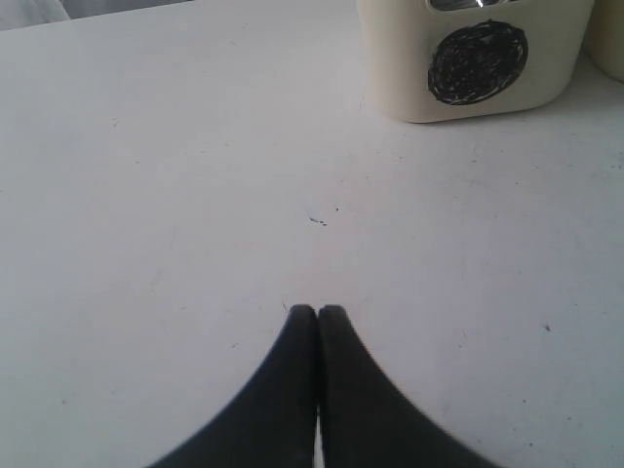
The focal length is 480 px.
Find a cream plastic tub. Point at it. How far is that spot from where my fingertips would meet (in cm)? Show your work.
Where the fingertips would meet: pixel (316, 340), depth ≈ 12.0 cm
Cream plastic tub: pixel (503, 58), depth ≈ 32.7 cm
Forward = object depth - fingertip depth = 32.7 - 12.0 = 20.7 cm
Right of the fingertips ≈ 12.9 cm
Down from the fingertips ≈ -13.6 cm
Straight-line distance = √(forward² + right² + down²) = √(20.7² + 12.9² + (-13.6)²) = 27.9 cm
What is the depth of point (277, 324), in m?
0.267
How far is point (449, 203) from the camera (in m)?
0.314
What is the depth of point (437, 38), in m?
0.315
